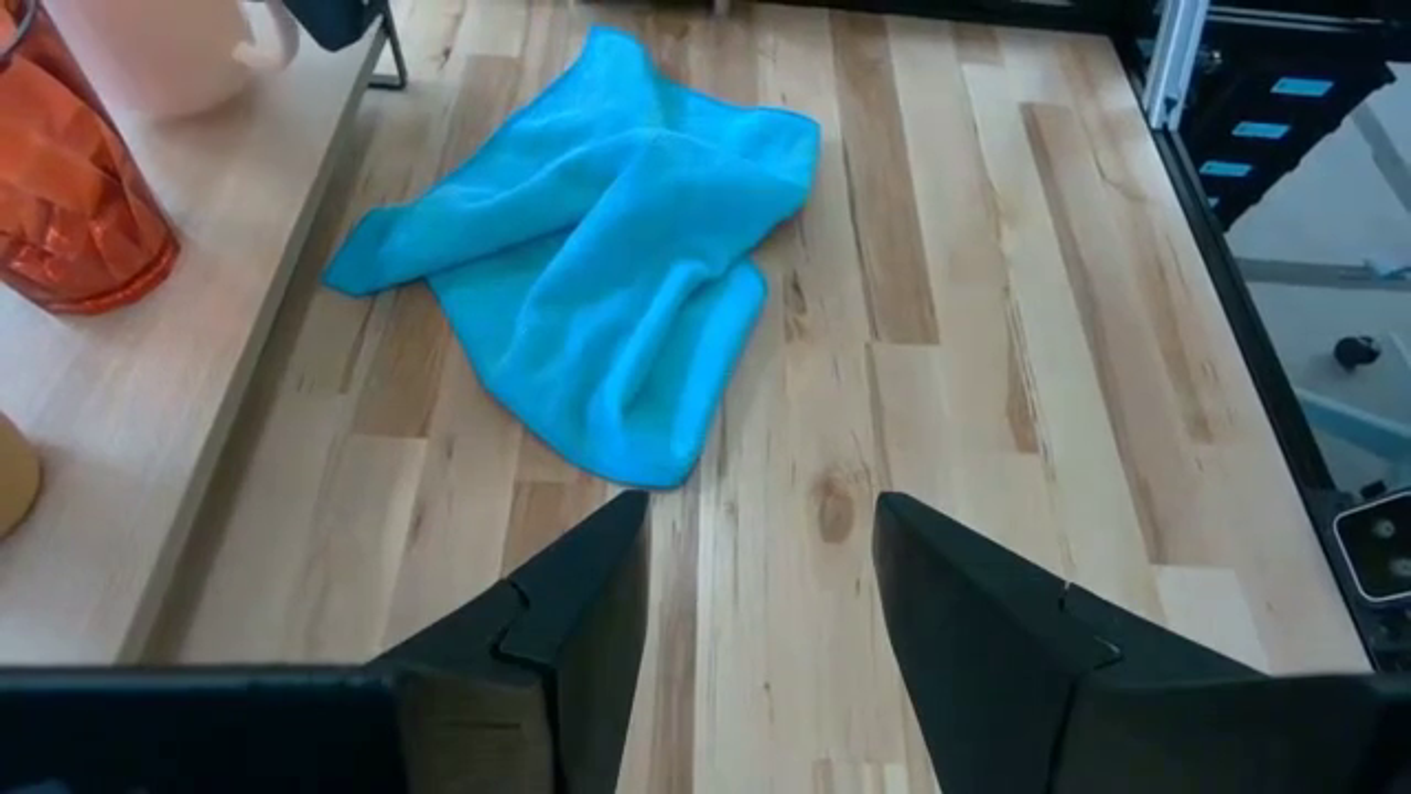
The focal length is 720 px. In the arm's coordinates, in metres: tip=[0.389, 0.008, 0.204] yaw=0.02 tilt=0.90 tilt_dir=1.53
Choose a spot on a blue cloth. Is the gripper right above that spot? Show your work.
Blue cloth: pixel (580, 239)
Spot straight below the gripper: (698, 723)
Gap right in the image ≈ -0.067 m
Gap up in the image ≈ 0.228 m
Image right, in the arm's axes = (cos(yaw), sin(yaw)) = (cos(0.02), sin(0.02)) = (1.000, 0.020)
Image up, in the arm's axes = (-sin(yaw), cos(yaw)) = (-0.020, 1.000)
Move = gap right * image right + gap up * image up = -0.067 * (1.000, 0.020) + 0.228 * (-0.020, 1.000) = (-0.072, 0.227) m
Target = tip + move = (0.389, 0.008) + (-0.072, 0.227) = (0.317, 0.235) m
Length of the move = sqrt((-0.072)^2 + 0.227^2) = 0.238 m
Lined up (within 0.02 m)? 0.238 >= 0.02, so no
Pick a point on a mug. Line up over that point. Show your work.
Mug: pixel (168, 56)
Spot straight below the gripper: (698, 723)
Gap right in the image ≈ -0.255 m
Gap up in the image ≈ 0.266 m
Image right, in the arm's axes = (cos(yaw), sin(yaw)) = (cos(0.02), sin(0.02)) = (1.000, 0.020)
Image up, in the arm's axes = (-sin(yaw), cos(yaw)) = (-0.020, 1.000)
Move = gap right * image right + gap up * image up = -0.255 * (1.000, 0.020) + 0.266 * (-0.020, 1.000) = (-0.260, 0.261) m
Target = tip + move = (0.389, 0.008) + (-0.260, 0.261) = (0.129, 0.269) m
Length of the move = sqrt((-0.260)^2 + 0.261^2) = 0.368 m
Lined up already (within 0.02 m)? 0.368 >= 0.02, so no
